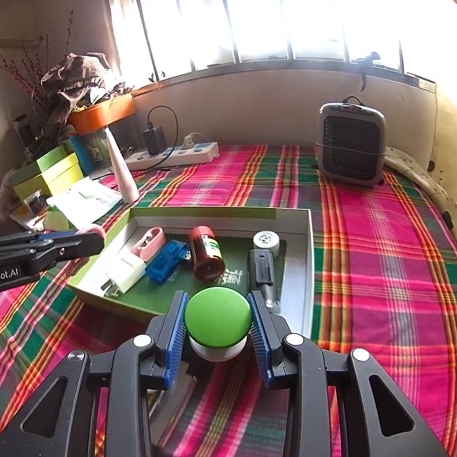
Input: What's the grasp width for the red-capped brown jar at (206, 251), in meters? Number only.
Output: 0.030
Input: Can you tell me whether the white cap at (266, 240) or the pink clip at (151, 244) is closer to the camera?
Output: white cap
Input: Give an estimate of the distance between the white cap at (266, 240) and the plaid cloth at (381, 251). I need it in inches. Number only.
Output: 5.5
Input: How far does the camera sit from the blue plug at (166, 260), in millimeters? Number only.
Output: 237
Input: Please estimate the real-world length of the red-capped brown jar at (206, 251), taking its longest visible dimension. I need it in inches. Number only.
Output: 2.4
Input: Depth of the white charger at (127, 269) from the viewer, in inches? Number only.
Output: 9.0
